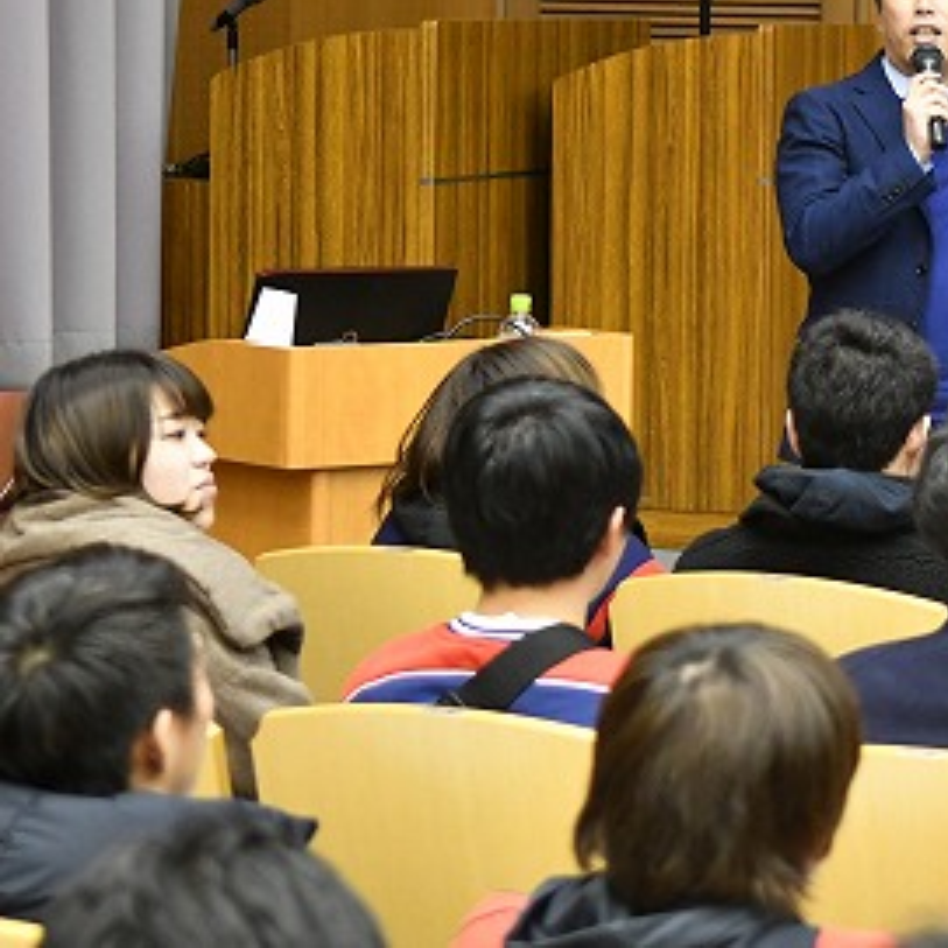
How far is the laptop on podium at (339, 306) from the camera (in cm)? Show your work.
Endpoints: (246, 310), (452, 305)
True size ≈ 37.9 cm
Size in pixels = sqrt((452 - 246)^2 + (310 - 305)^2) = 206 px
Focal length ≈ 5650 px
Depth = focal length * true size / size in pixels = 5650 * 37.9 / 206 = 1039.5 cm
